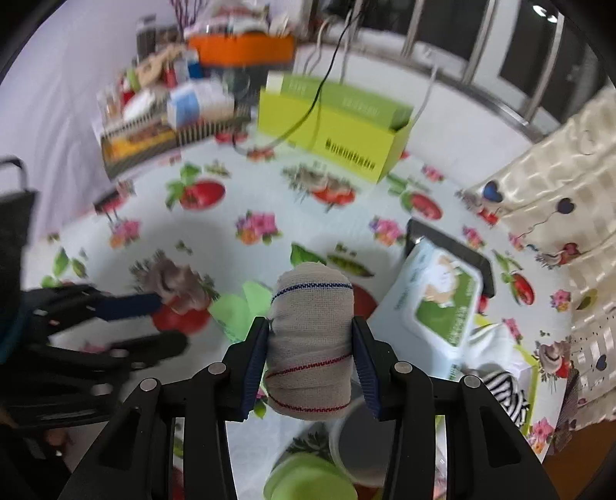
Looking through the camera, the phone at pixel column 454, row 246 is about 30 cm away.
The spot at column 318, row 237 and the rolled white cloth at pixel column 312, row 300 sit about 18 cm from each other.
The spot at column 267, row 60 sits 41 cm from the camera.
Relative to the camera, the rolled white cloth at pixel column 312, row 300 sits at a depth of 11 cm.
The camera's distance to the spot at column 488, row 272 comes out to 28 cm.
